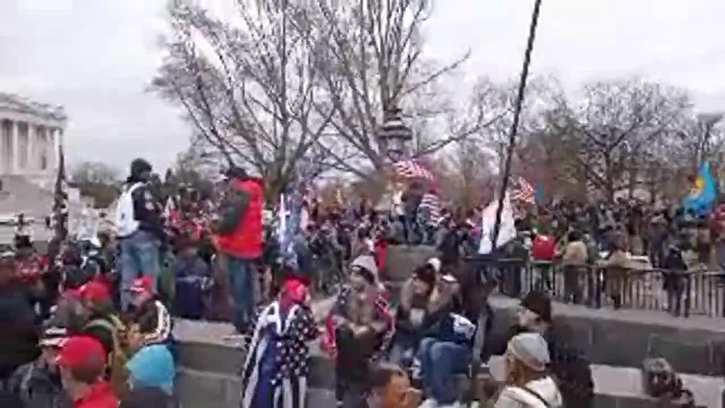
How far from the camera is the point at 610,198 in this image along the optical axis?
60.5 metres

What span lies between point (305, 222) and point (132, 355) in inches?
540

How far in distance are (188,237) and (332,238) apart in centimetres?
1052

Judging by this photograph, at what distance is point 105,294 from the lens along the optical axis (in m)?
9.90

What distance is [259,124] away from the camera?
2019 inches

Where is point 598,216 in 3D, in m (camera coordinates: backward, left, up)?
(-33.25, -6.26, -0.32)

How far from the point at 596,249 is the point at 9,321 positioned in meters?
14.8

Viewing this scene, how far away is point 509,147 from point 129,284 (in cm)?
457

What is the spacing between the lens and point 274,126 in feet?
169

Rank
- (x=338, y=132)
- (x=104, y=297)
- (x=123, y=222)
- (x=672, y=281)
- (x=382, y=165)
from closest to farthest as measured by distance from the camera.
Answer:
(x=104, y=297)
(x=123, y=222)
(x=672, y=281)
(x=382, y=165)
(x=338, y=132)

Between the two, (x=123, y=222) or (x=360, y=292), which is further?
(x=123, y=222)

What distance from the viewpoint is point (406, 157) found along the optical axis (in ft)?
66.9

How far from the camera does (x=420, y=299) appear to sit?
33.9 feet

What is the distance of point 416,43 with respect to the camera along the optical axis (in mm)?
45906

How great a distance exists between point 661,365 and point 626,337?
438 centimetres

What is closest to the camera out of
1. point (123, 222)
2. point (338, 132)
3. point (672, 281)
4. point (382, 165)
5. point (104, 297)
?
point (104, 297)

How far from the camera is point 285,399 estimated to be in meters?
10.3

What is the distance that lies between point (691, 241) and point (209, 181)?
3440 cm

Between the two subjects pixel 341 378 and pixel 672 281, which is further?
pixel 672 281

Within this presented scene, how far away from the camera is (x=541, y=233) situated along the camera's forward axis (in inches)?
1072

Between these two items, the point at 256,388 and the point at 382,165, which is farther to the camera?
the point at 382,165

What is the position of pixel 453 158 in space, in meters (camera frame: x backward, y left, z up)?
(-78.06, -5.69, 2.84)

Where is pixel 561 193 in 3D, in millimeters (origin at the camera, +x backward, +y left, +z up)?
(-68000, -10755, 568)
